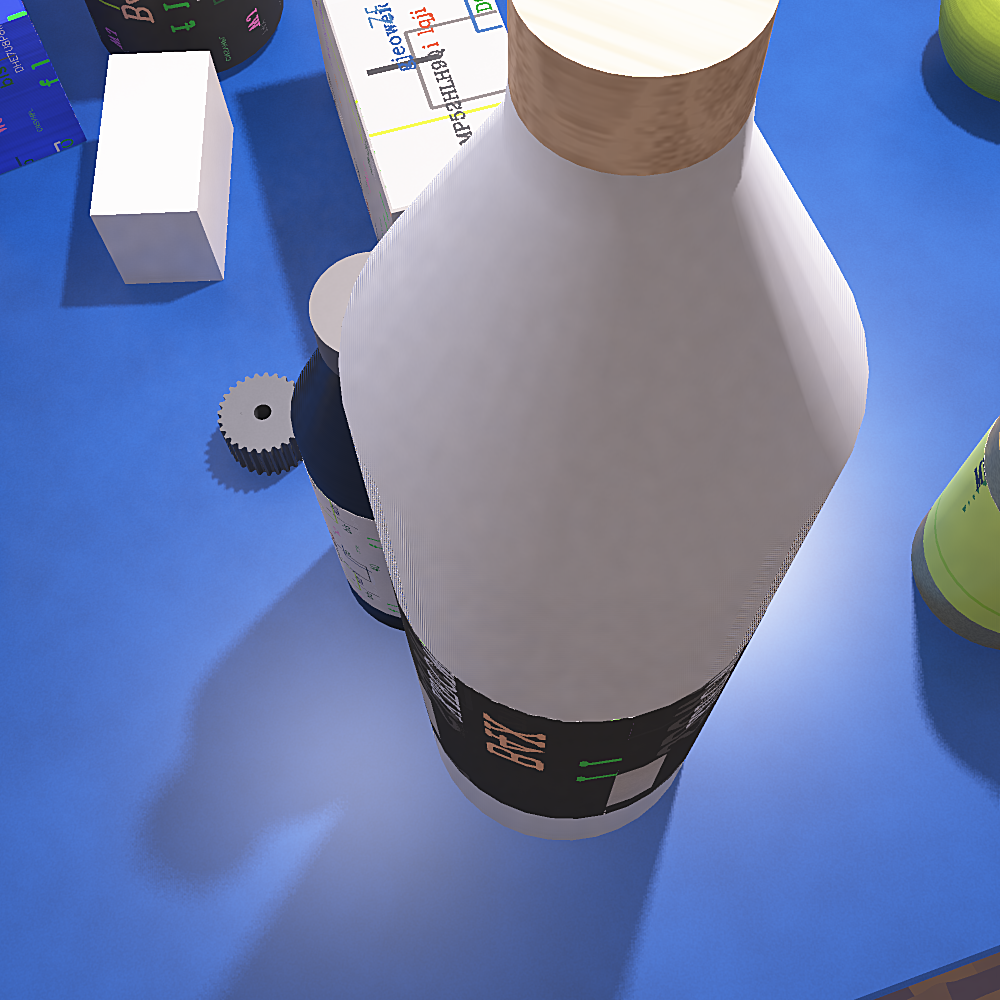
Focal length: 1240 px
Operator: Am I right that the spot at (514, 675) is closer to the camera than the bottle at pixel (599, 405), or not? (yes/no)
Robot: No
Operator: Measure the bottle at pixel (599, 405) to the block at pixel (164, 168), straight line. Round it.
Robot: 34 centimeters
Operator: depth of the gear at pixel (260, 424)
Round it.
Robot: 44 centimeters
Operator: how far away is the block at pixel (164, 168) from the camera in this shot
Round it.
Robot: 46 centimeters
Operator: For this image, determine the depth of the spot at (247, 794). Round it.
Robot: 41 centimeters
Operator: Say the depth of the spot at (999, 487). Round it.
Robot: 36 centimeters
